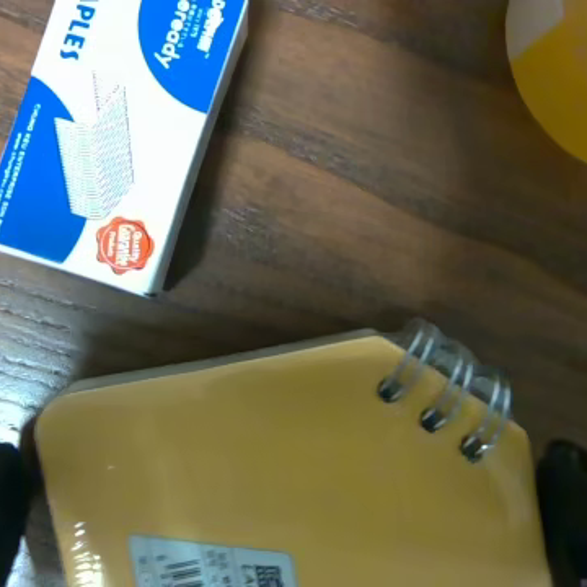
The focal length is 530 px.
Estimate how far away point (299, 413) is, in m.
0.09
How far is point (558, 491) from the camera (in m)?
0.09
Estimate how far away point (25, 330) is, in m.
0.10
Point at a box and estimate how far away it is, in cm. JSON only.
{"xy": [136, 57], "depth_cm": 8.4}
